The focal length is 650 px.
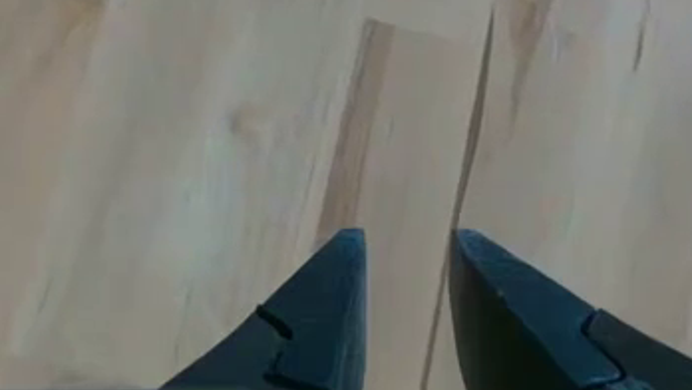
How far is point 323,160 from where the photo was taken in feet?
0.72

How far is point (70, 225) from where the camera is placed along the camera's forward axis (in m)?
0.21

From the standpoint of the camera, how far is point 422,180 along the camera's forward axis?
220 millimetres

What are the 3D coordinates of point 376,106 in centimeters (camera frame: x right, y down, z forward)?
(1.1, -3.1, 22.2)

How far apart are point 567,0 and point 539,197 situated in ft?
0.24

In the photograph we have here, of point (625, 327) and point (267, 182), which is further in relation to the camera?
point (267, 182)

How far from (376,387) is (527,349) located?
0.491ft

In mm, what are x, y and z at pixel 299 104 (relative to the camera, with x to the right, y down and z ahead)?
(-16, -31, 220)

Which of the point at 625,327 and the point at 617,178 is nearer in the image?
the point at 625,327

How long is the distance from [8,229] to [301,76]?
0.11 metres

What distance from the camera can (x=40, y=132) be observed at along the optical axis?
0.699 feet

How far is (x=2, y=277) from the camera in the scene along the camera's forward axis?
0.21 m

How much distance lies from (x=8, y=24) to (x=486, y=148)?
16.7 centimetres

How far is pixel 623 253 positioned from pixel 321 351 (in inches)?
7.20

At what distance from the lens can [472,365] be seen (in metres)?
0.09

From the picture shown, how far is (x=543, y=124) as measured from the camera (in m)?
0.23

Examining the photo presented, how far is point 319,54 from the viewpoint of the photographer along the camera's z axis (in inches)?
8.74

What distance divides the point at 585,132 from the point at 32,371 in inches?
7.80

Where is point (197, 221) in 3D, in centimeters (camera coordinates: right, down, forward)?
(-4.8, 0.9, 21.4)

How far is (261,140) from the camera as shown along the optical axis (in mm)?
218
